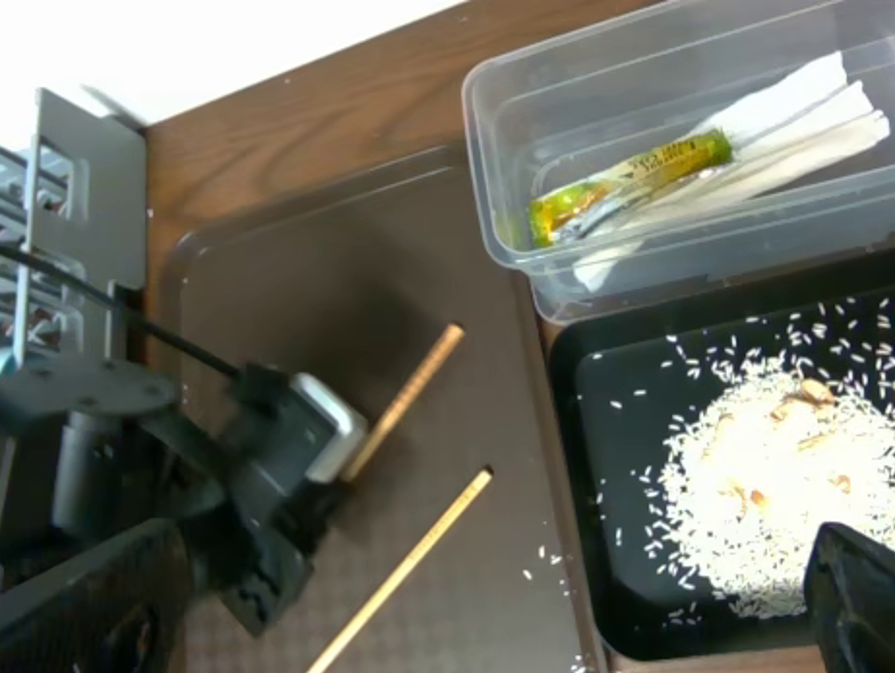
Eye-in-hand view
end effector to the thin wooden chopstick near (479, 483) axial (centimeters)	25.6
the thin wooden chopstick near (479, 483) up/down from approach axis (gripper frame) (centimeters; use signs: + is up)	-17.5
